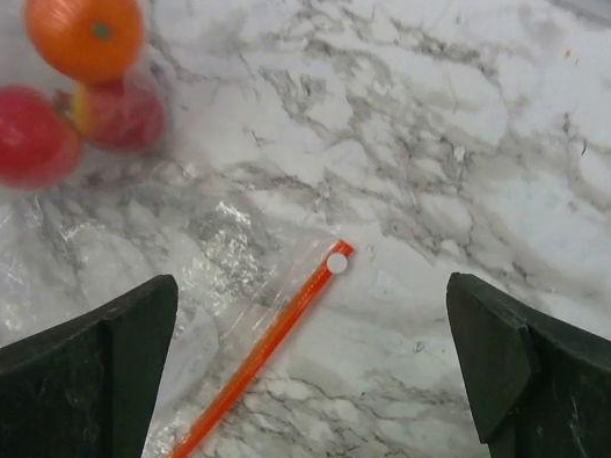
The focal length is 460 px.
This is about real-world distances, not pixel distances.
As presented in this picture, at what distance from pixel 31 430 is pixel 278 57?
1.246 feet

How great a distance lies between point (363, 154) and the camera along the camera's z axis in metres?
0.372

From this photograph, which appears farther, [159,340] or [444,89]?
[444,89]

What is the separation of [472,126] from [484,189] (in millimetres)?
51

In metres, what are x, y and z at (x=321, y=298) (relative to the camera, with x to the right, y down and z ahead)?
(0.013, 0.055, 0.362)

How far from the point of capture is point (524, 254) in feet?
1.067

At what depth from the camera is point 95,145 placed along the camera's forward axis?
0.379m

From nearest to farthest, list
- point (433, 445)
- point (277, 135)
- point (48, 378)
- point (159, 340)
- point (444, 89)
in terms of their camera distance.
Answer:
1. point (48, 378)
2. point (159, 340)
3. point (433, 445)
4. point (444, 89)
5. point (277, 135)

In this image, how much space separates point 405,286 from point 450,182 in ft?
0.290

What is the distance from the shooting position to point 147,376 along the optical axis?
0.127 m

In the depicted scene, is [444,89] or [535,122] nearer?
[535,122]

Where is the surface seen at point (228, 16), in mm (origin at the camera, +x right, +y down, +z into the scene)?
(-72, -199, 430)

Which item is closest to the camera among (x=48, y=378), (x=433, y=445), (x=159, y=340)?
(x=48, y=378)

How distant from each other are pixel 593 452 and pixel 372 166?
1.029 feet

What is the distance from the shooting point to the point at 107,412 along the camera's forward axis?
0.104 m

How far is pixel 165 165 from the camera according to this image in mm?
423

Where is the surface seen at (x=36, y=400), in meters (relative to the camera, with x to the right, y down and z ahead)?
(-0.045, 0.029, 0.079)

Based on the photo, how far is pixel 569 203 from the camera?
322 mm

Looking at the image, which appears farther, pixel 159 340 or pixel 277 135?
pixel 277 135

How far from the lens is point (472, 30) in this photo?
1.192 ft

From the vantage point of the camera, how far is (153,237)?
414mm

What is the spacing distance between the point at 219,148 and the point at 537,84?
26.8cm
